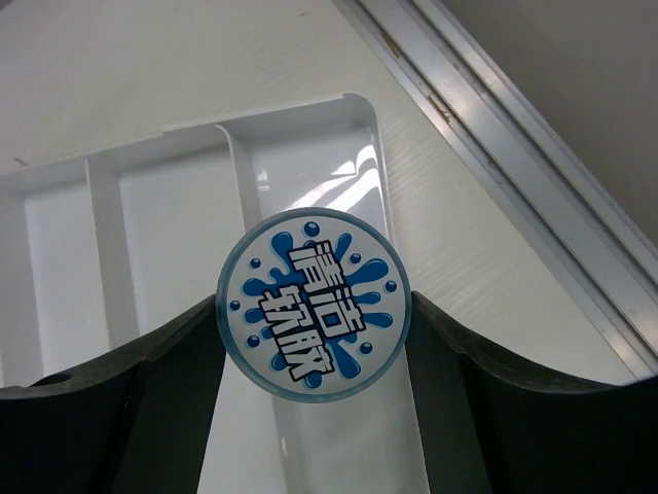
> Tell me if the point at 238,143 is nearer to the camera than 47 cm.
Yes
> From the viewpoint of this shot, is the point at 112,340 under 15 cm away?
No
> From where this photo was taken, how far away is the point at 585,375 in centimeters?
Approximately 24.8 cm
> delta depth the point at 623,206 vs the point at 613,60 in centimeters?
Approximately 5.7 cm
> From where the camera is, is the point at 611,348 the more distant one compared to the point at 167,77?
No
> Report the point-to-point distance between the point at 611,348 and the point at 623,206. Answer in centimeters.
Approximately 8.8 cm
